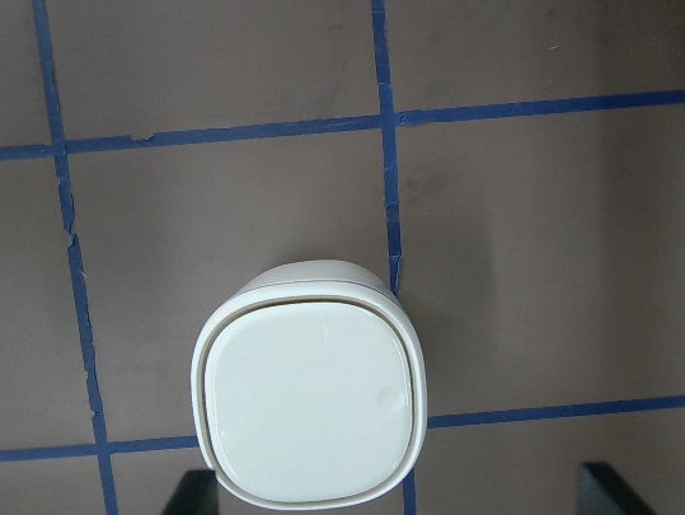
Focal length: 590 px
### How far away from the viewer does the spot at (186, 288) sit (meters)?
Depth: 0.451 meters.

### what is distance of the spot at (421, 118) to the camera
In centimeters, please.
About 43.1 centimeters from the camera.

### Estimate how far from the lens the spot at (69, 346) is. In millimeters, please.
Around 459 millimeters.

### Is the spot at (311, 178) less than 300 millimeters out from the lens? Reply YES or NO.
NO.

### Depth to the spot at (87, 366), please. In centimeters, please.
It's 46.1 centimeters away.

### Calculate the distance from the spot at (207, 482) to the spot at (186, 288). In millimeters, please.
Best guess: 328 millimeters.

